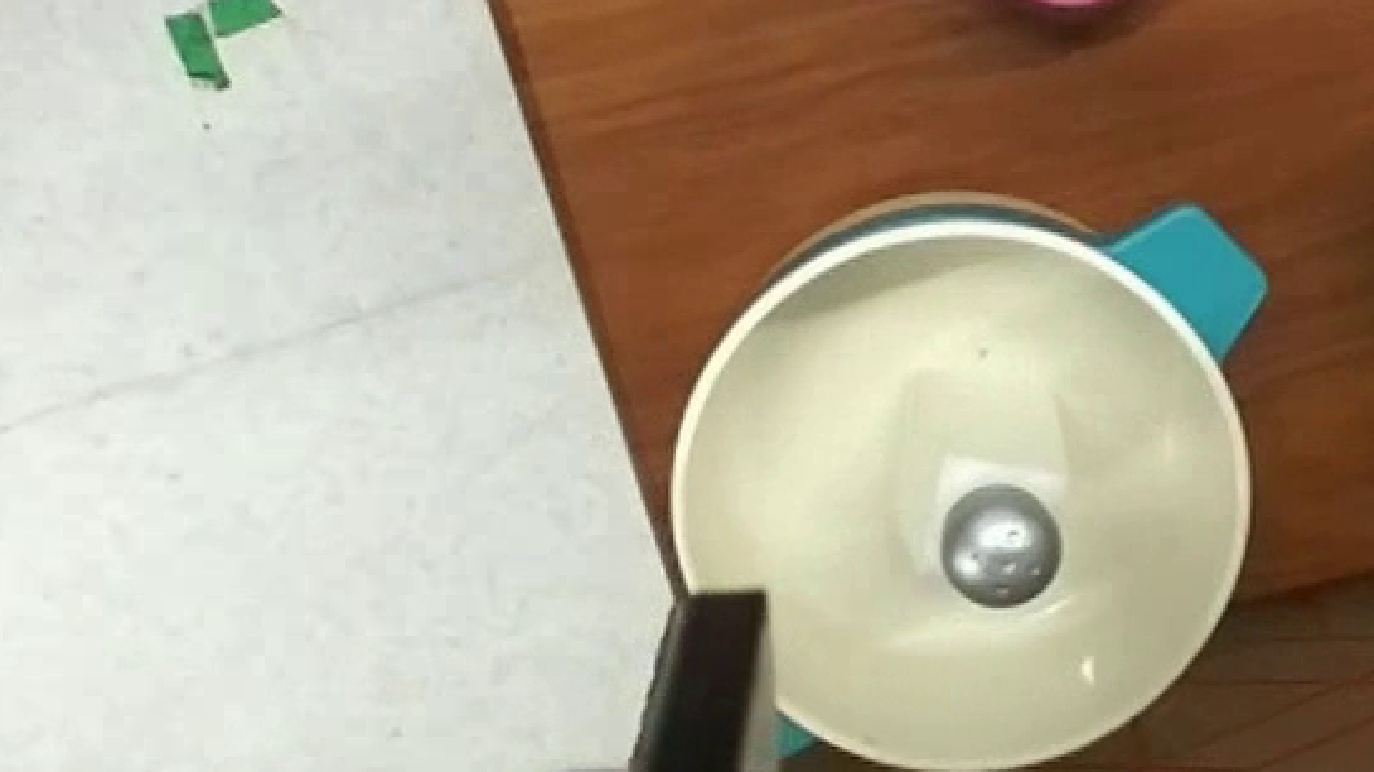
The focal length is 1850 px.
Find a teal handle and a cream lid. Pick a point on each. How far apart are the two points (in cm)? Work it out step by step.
Teal handle: at (1196, 278), depth ≈ 38.8 cm
Cream lid: at (954, 379), depth ≈ 42.4 cm
Difference in the image plane ≈ 5.4 cm
Depth difference = 42.4 - 38.8 = 3.6 cm
Total distance = √(difference in the image plane² + depth difference²) = √(5.4² + 3.6²) = 6.5 cm
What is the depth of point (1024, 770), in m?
0.429
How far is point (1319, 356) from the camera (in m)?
0.448
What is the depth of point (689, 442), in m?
0.386
